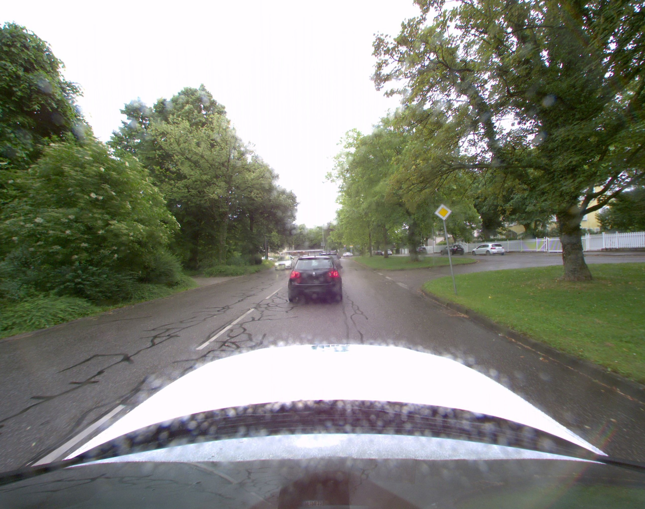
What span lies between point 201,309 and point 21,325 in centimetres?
384

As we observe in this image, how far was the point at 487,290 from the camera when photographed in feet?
25.8

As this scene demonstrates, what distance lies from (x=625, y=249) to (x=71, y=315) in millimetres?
34073

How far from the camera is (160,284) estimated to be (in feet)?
37.1

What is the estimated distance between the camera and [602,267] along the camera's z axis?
9.88 metres

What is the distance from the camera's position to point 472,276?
429 inches

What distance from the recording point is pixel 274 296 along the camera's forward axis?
8.89 meters

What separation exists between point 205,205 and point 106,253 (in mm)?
12992

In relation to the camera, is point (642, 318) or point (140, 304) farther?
point (140, 304)

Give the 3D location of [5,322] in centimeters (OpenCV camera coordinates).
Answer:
(-754, 162, 566)

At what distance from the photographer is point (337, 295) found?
751 cm

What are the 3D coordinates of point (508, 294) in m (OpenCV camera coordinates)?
(5.32, 1.20, 7.07)

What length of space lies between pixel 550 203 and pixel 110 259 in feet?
45.7

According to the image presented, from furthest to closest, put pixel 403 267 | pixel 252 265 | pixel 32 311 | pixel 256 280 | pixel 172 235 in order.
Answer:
1. pixel 252 265
2. pixel 403 267
3. pixel 256 280
4. pixel 172 235
5. pixel 32 311

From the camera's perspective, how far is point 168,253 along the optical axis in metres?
12.1

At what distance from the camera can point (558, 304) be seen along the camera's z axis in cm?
566

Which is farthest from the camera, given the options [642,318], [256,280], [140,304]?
[256,280]

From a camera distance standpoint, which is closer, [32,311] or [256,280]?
[32,311]

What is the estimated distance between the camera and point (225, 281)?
16.1 meters

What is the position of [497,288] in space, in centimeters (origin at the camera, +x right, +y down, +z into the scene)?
(567, 116, 803)

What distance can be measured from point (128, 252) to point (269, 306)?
213 inches

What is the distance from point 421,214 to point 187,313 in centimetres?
1717

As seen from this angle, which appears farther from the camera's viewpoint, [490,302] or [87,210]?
[87,210]
